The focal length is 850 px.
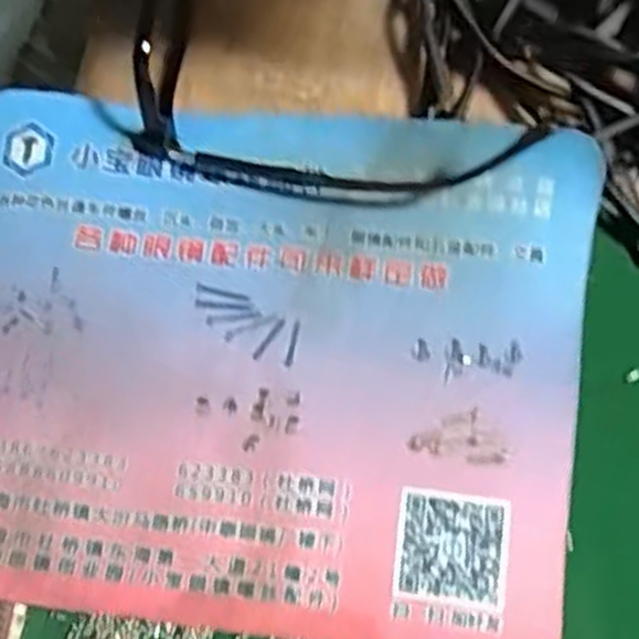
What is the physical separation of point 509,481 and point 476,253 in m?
0.086

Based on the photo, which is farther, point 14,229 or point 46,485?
point 14,229

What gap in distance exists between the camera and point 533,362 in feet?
1.056

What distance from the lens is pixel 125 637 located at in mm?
282

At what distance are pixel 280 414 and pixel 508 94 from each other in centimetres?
15.4

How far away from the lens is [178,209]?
1.103 ft

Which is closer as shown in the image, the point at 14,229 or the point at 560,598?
the point at 560,598

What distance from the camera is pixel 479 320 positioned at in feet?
1.068

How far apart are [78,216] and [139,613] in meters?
0.152

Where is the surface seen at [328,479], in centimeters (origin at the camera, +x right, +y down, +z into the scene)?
(0.3, 5.8, 30.3)

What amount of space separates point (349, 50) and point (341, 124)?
1.92 inches

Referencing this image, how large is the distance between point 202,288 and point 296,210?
4.7 cm

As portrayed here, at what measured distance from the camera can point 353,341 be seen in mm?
323

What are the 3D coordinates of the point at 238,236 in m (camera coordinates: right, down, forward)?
(-0.031, -0.030, 0.334)

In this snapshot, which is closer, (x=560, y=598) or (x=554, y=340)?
(x=560, y=598)

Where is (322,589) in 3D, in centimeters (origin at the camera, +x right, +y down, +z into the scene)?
(0.1, 9.5, 29.0)

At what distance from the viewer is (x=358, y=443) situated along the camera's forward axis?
0.308 metres

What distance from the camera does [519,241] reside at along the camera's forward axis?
0.331 meters

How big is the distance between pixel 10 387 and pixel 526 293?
7.65 inches

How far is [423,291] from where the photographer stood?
329 mm

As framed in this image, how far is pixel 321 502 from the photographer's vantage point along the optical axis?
0.985ft
